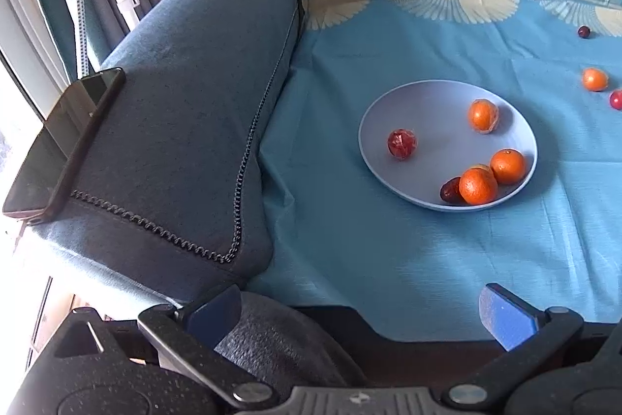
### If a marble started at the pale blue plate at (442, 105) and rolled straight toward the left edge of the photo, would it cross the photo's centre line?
yes

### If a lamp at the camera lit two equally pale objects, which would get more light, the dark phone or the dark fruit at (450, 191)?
the dark phone

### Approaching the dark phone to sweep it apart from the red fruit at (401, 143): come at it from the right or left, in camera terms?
right

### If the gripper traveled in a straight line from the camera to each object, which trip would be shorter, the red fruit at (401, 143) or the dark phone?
the dark phone

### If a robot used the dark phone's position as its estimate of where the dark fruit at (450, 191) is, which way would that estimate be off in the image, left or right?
left

